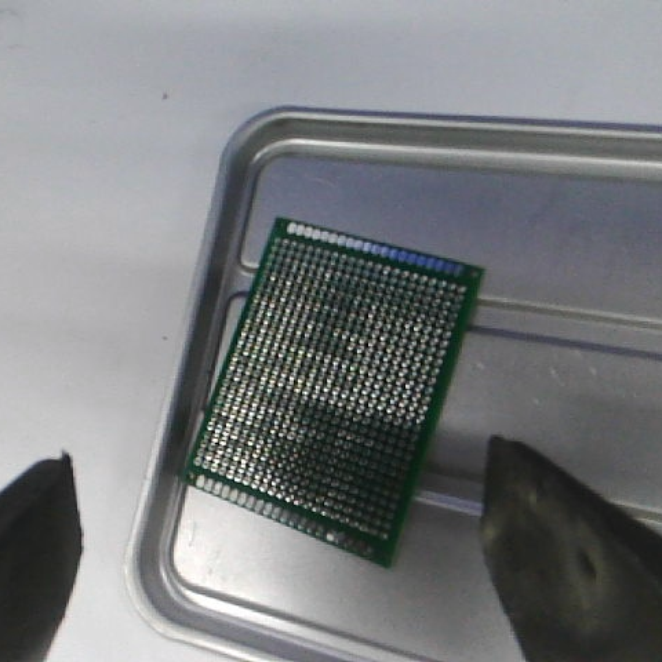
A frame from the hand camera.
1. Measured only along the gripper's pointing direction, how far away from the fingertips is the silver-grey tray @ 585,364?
Approximately 2.2 inches
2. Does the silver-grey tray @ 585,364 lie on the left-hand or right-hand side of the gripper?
Right
